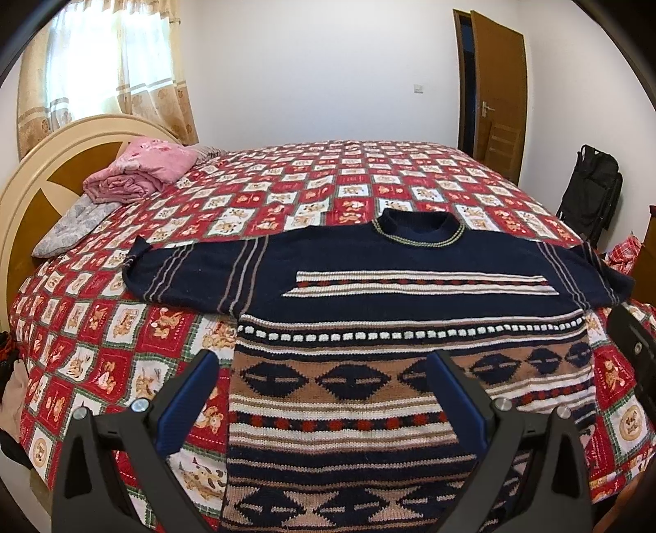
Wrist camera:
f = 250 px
- true distance the sweater at pixel x=369, y=295 to the point at x=263, y=308: 4.6 inches
- Euclidean distance the point at x=455, y=158 to the point at x=336, y=476: 41.8 inches
- range to the point at x=263, y=308: 10.7 inches
- distance between the point at x=175, y=427 and the point at x=299, y=183: 25.8 inches
- distance from camera to the sweater at pixel x=369, y=295: 10.8 inches
- the point at x=304, y=140 z distance from camera: 78.0 inches
- the point at x=452, y=381 to the point at x=304, y=140 dist: 90.3 inches
